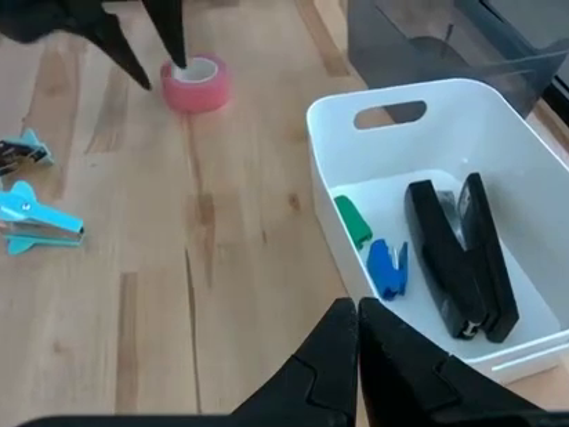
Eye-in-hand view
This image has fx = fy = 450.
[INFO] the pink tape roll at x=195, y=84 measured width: 6.0 cm.
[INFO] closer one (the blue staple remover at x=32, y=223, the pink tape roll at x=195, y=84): The blue staple remover.
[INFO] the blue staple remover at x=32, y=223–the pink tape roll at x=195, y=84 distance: 18.3 cm.
